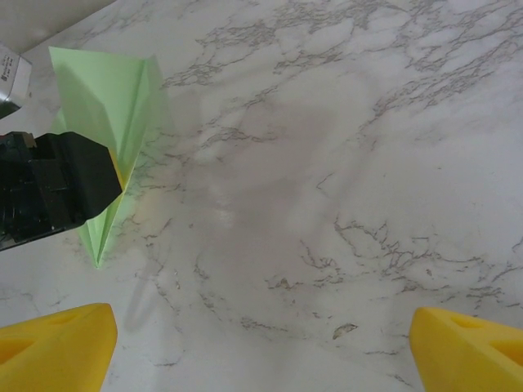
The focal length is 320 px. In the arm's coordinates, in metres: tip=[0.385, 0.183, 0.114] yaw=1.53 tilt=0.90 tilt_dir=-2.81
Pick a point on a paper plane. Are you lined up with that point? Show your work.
Paper plane: pixel (114, 105)
Where the gripper would land if it went straight down: (339, 327)
Error right in the picture ≈ -0.190 m
Error up in the picture ≈ 0.195 m
Picture right, in the arm's axes = (cos(yaw), sin(yaw)) = (cos(1.53), sin(1.53)) = (0.041, 0.999)
Picture up, in the arm's axes = (-sin(yaw), cos(yaw)) = (-0.999, 0.041)
Move = error right × picture right + error up × picture up = -0.190 × (0.041, 0.999) + 0.195 × (-0.999, 0.041) = (-0.203, -0.182) m
Goal = tip + move = (0.385, 0.183) + (-0.203, -0.182) = (0.182, 0.001) m
Distance to move = √((-0.203)² + (-0.182)²) = 0.273 m
Lined up (within 0.02 m)? 0.273 ≥ 0.02, so no
